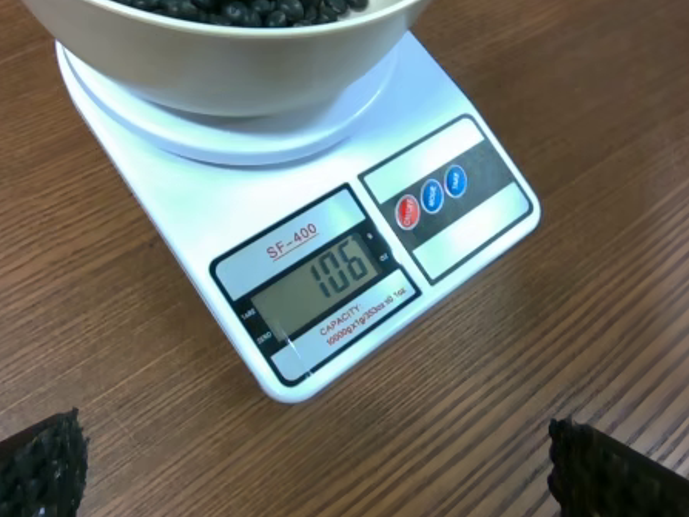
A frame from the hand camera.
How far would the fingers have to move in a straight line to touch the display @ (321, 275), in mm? 107
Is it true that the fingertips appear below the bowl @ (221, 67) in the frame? yes
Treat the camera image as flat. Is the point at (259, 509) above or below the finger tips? below
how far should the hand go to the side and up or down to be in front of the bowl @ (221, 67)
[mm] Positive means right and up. [-29, 62]
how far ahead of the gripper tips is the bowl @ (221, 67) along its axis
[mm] 75
